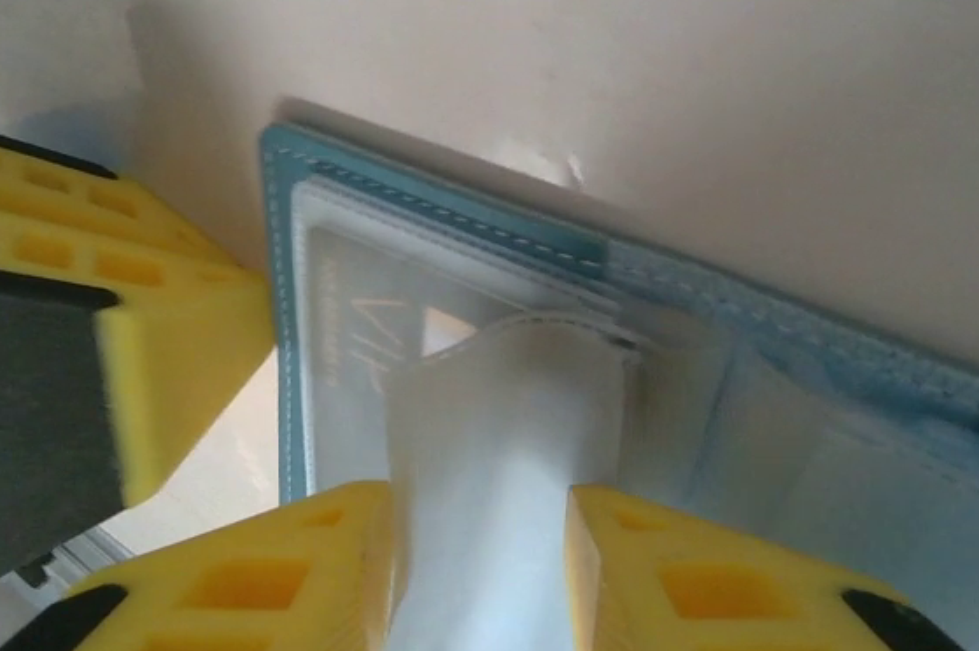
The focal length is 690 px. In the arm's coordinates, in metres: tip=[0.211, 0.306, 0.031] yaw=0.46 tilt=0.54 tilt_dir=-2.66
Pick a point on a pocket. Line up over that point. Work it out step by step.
Pocket: at (510, 391)
Where the gripper would land: (527, 454)
Gap right in the image: about -0.004 m
Gap up in the image: about 0.011 m
Image right, in the arm's axes = (cos(yaw), sin(yaw)) = (cos(0.46), sin(0.46)) = (0.896, 0.444)
Image up, in the arm's axes = (-sin(yaw), cos(yaw)) = (-0.444, 0.896)
Move = gap right * image right + gap up * image up = -0.004 * (0.896, 0.444) + 0.011 * (-0.444, 0.896) = (-0.008, 0.008) m
Target = tip + move = (0.211, 0.306) + (-0.008, 0.008) = (0.203, 0.314) m
Length of the move = sqrt((-0.008)^2 + 0.008^2) = 0.011 m
Lined up to begin with (within 0.02 m)? 0.011 < 0.02, so yes
